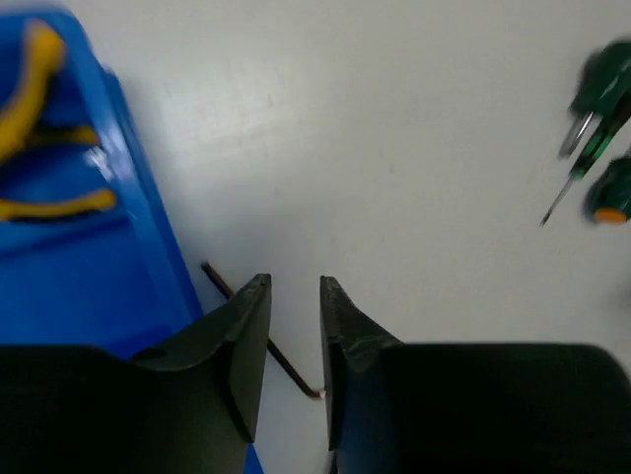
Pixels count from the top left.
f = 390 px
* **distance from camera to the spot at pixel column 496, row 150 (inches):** 12
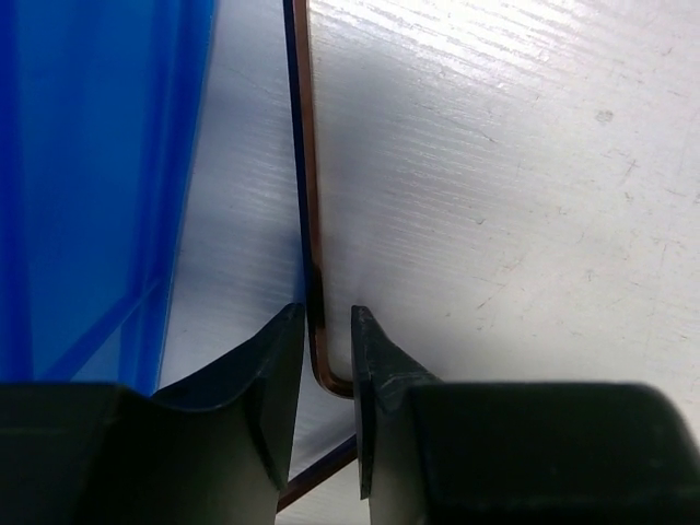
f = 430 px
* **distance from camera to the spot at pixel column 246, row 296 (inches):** 6
